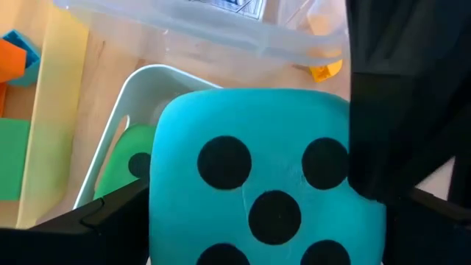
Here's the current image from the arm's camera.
the green die seen at 129,165 lateral position vs fingertips = Left by 3.1 in
the teal die seen at 268,192 from gripper fingertips = 1.4 in
the green die seen at 129,165 ahead of fingertips along the tool axis = 1.6 in
